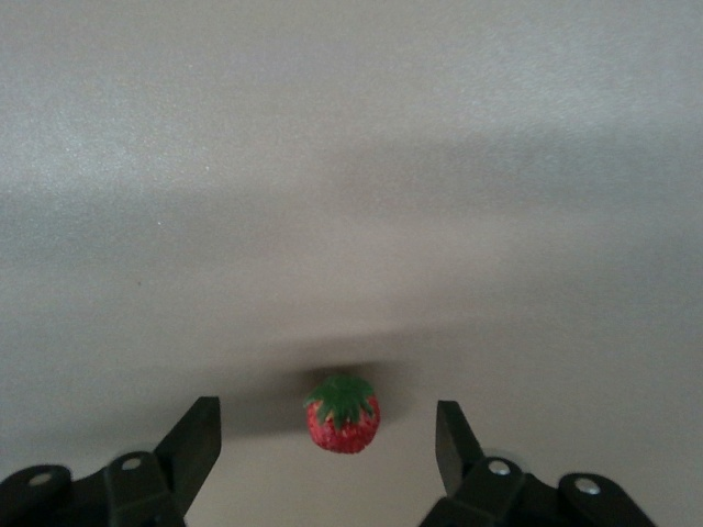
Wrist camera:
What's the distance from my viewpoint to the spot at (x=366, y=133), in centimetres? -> 16.5
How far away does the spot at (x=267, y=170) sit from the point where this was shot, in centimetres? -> 16.6
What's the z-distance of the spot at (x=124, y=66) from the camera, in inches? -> 6.1
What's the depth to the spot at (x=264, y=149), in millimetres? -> 164
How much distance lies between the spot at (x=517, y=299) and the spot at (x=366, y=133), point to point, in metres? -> 0.095
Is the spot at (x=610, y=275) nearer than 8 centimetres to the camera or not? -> no
